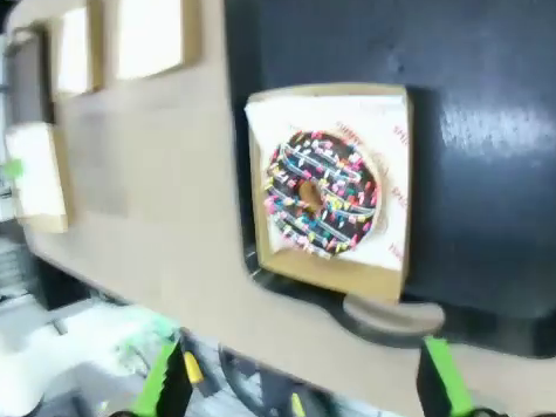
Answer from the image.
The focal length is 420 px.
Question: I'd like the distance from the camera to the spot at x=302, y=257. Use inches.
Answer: ~13.2 inches

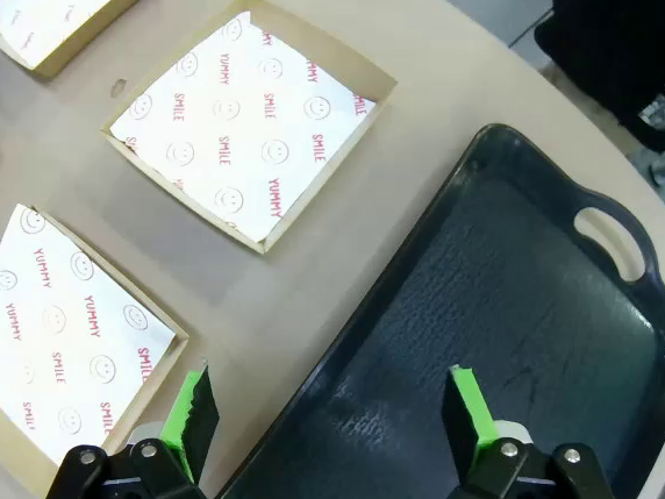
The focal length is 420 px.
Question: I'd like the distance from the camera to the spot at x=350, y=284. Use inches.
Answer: ~10.2 inches

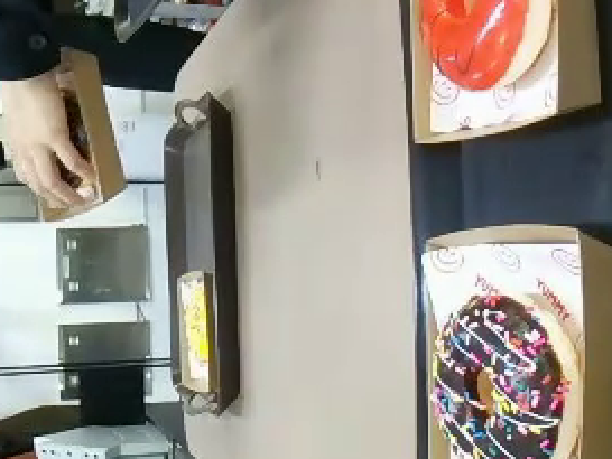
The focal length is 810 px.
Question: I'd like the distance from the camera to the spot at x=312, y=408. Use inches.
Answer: ~28.2 inches

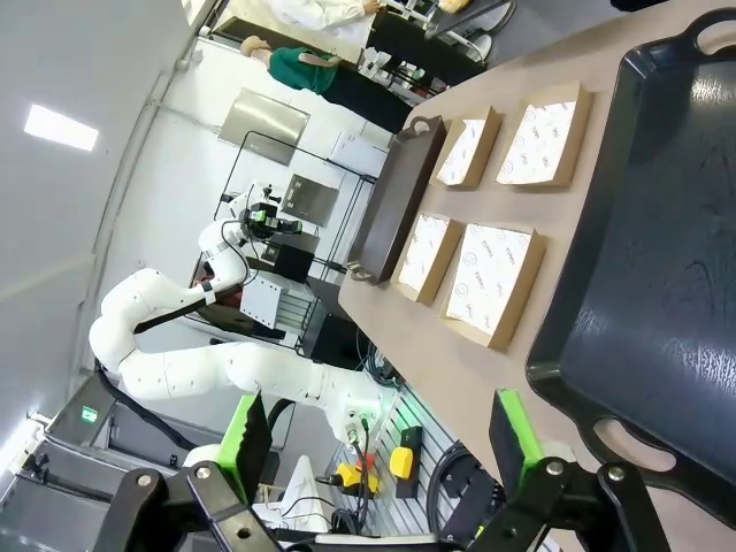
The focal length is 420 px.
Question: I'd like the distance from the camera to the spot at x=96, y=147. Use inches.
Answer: ~108.8 inches

